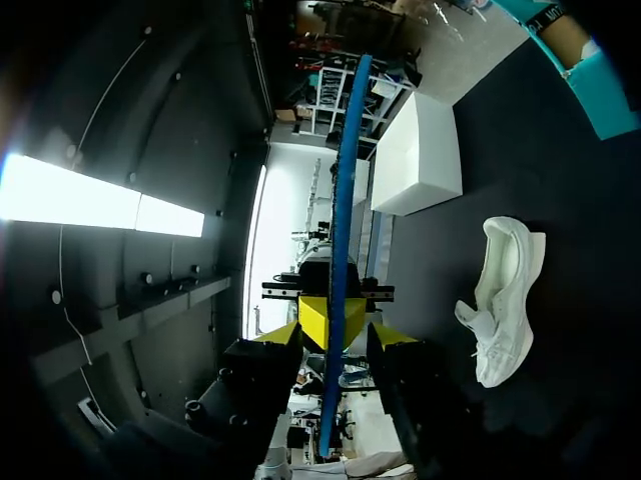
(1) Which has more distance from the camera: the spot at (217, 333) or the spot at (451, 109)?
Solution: The spot at (217, 333)
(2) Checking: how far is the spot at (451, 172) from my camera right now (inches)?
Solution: About 17.9 inches
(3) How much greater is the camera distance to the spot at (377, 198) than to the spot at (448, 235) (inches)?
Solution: About 9.1 inches
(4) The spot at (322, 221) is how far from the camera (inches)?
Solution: About 171.0 inches
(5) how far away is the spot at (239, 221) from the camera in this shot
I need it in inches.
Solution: About 181.7 inches
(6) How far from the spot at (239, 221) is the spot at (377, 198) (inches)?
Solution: About 180.5 inches
